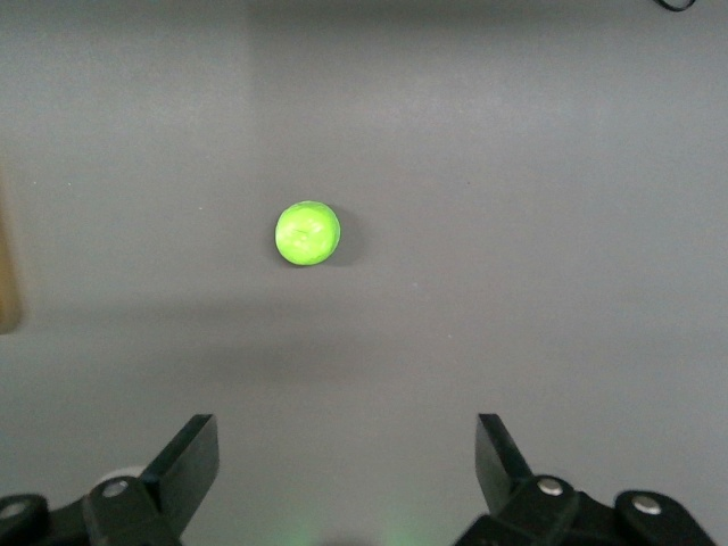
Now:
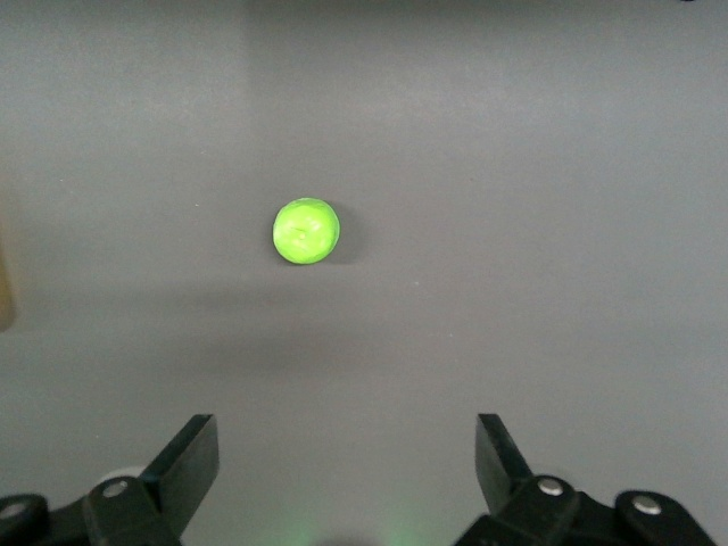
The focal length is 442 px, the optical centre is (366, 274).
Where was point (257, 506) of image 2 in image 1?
[258, 508]
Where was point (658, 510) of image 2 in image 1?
on the gripper
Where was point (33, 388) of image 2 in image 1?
[37, 389]
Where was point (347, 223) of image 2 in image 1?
[348, 225]
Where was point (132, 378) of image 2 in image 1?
[135, 379]
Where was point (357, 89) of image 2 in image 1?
[357, 95]
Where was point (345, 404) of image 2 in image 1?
[345, 405]
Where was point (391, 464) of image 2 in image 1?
[391, 465]
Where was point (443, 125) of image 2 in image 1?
[440, 130]
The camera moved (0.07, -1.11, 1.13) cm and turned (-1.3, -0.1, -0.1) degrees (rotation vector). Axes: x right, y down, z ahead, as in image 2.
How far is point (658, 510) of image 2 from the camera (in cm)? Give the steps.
Match in image 1: it moves with the camera, so can't triangulate
Depth by eye ≈ 9.3 cm
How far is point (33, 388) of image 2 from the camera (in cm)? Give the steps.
Match in image 1: (37, 389)
Lens distortion: small
Without the rotation = (37, 389) rotated by (1.3, 0.1, 0.1) degrees = (40, 378)
Disparity in y = 378 - 388 = -10 px
Pixels from centre = 378 - 274 = 104 px
Depth = (focal length * move down - pixels from centre * move ahead) / disparity = (442 * (-1.11) - 104 * 1.13) / (-10) = (-490.62 - 117.52) / (-10) = -608.14 / (-10) = 60.8 cm
